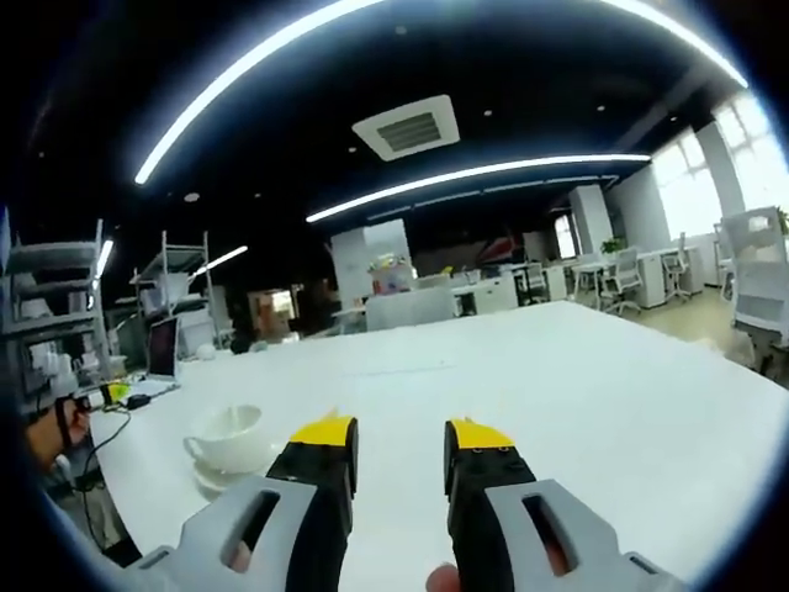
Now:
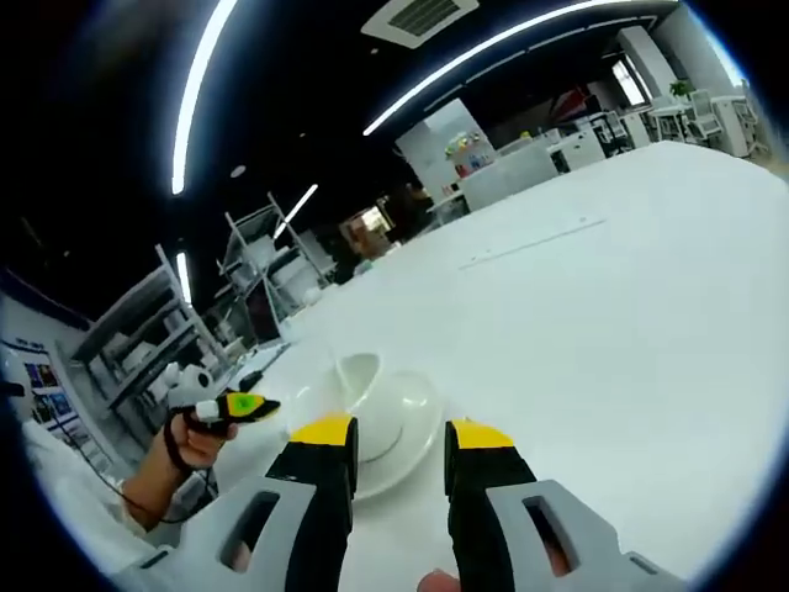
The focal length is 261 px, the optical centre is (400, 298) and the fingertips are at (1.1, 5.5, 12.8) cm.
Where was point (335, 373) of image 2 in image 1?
[229, 414]
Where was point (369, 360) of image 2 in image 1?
[254, 412]
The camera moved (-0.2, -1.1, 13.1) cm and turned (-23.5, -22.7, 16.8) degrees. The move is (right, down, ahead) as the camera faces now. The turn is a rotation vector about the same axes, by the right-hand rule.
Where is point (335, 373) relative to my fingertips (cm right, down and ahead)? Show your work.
Same point in image 1: (229, 414)
Lens distortion: too large to triangulate
Estimated depth ≈ 23.0 cm
Right of the camera ≈ -6.0 cm
Down from the camera ≈ 6.9 cm
Offset = (right, down, depth) − fingertips = (-6.0, 6.9, 23.0) − (1.1, 5.5, 12.8) = (-7.1, 1.4, 10.2) cm
Would the fingertips close on that exact spot? no
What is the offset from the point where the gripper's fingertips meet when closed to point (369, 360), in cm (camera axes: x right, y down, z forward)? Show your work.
Same point in image 1: (254, 412)
Lens distortion: too large to triangulate
Estimated depth ≈ 20.8 cm
Right of the camera ≈ -2.6 cm
Down from the camera ≈ 5.1 cm
Offset = (right, down, depth) − fingertips = (-2.6, 5.1, 20.8) − (1.1, 5.5, 12.8) = (-3.7, -0.4, 8.0) cm
Would the fingertips close on that exact spot? no
